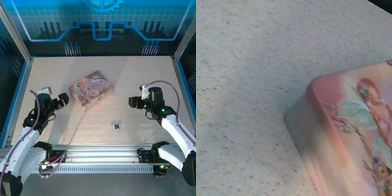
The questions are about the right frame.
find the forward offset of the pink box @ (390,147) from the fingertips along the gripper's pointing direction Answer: Roughly 0.128 m.
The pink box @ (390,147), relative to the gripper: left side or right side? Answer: The answer is right.
